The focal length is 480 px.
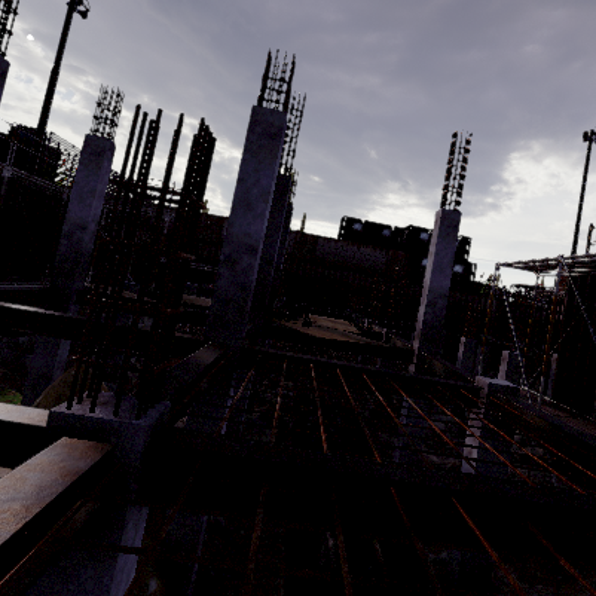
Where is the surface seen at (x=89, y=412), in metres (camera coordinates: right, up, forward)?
(-1.32, -0.72, 3.36)

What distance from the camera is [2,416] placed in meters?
3.48

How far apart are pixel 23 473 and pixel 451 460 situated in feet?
51.0

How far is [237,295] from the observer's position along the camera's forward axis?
27.1 ft

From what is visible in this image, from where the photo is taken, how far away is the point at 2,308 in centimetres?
858

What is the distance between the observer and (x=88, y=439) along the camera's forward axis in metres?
3.29

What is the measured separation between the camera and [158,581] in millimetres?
7995

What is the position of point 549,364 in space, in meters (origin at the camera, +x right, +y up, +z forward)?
(15.77, -4.05, 28.47)

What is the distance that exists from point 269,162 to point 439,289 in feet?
23.2

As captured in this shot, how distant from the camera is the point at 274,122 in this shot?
8.15 metres

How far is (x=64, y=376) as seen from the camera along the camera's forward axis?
10.3 metres

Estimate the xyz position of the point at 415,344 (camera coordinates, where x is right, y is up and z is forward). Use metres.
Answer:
(3.49, -1.26, 13.62)

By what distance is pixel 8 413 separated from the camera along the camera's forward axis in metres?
3.55

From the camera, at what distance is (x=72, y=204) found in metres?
13.2

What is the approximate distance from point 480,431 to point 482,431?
0.09 ft
